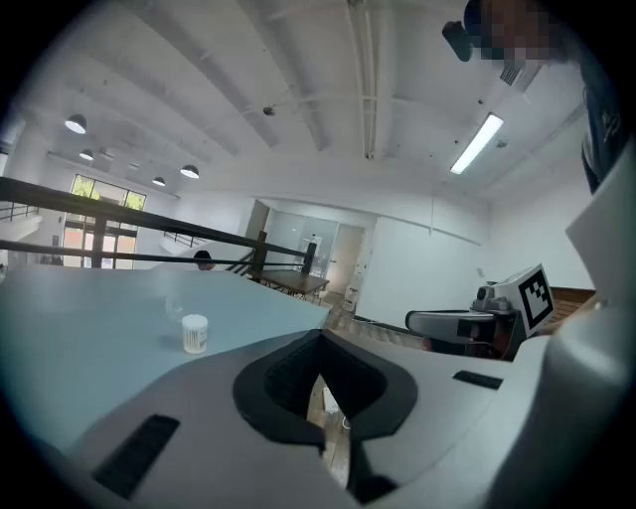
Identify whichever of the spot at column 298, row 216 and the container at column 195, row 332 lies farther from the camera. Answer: spot at column 298, row 216
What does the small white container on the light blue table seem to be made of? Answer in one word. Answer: Plastic
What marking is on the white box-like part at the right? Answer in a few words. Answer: A black and white square marker pattern
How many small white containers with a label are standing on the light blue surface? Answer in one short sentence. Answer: There is one small white container on the surface.
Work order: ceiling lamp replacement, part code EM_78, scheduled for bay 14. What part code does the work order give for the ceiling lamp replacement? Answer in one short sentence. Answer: The part code is EM_78.
